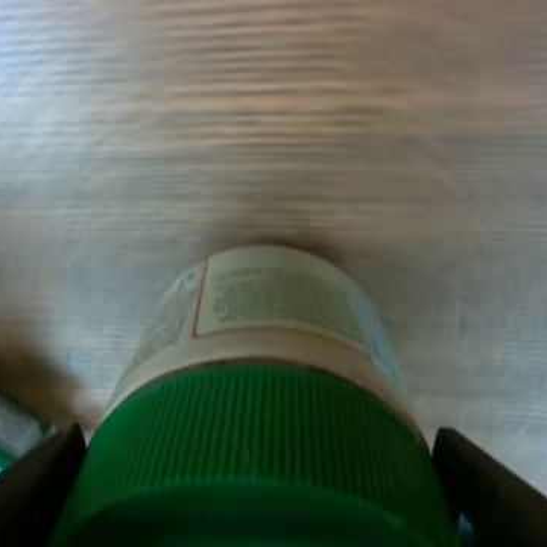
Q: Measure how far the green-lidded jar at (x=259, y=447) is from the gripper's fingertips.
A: 1.3 inches away.
